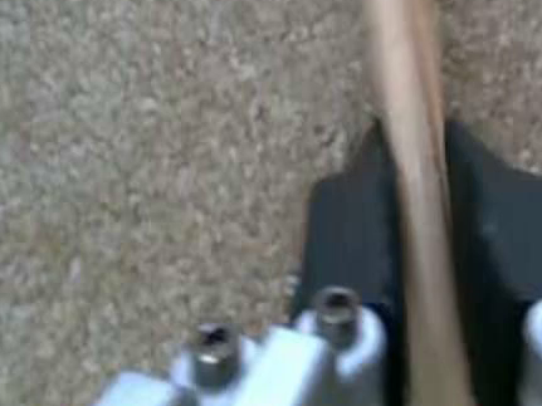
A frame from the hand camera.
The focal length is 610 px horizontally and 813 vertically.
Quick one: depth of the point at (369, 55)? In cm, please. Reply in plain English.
Roughly 15.2cm.
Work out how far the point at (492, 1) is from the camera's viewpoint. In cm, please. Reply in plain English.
14.5cm or so.
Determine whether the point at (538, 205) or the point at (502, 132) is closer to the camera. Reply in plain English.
The point at (538, 205) is nearer the lens.
